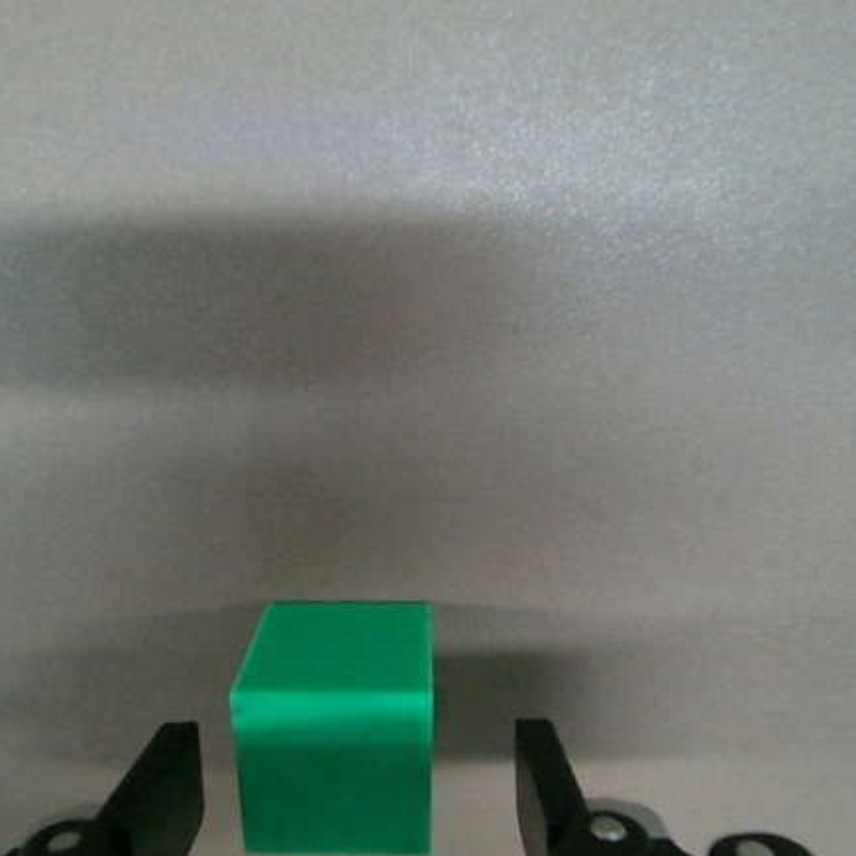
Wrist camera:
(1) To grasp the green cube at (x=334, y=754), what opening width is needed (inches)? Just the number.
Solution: 1.4
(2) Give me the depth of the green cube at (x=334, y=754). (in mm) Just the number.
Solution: 130
